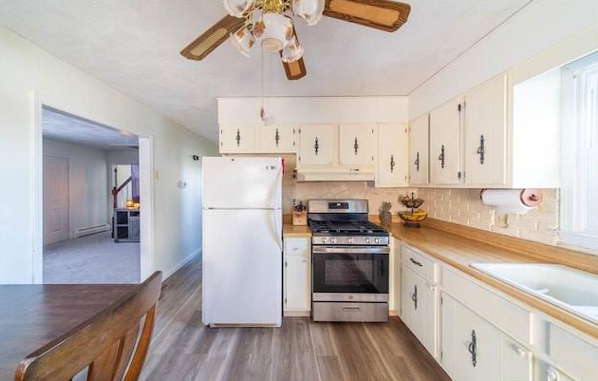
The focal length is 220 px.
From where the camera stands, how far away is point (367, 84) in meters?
2.27

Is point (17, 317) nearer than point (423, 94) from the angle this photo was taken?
Yes

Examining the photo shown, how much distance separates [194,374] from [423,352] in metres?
1.82

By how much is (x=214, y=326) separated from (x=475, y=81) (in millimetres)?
3090

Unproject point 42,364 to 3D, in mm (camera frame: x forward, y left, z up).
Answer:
(368, 436, -295)

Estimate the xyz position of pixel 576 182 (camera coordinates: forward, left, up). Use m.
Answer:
(1.27, -1.62, 0.04)

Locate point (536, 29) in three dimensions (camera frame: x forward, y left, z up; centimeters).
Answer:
(124, -136, 91)

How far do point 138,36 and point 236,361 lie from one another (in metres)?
2.52

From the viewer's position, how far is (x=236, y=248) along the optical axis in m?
2.08

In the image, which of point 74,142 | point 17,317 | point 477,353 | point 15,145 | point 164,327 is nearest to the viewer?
point 17,317

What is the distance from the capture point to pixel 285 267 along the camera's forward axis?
7.32ft

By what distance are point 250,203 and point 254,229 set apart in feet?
0.82

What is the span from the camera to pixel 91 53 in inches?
67.3

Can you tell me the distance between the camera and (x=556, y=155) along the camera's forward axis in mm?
1336

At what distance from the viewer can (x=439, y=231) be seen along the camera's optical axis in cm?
231

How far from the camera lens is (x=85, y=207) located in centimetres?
579

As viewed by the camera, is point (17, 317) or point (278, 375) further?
point (278, 375)

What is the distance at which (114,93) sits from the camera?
2.35 m

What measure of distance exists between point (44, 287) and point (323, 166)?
2.33 meters

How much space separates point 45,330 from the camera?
0.77 m

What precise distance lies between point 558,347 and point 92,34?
9.98 feet

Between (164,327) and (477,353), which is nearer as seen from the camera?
(477,353)

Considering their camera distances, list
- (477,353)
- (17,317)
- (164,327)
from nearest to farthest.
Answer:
1. (17,317)
2. (477,353)
3. (164,327)
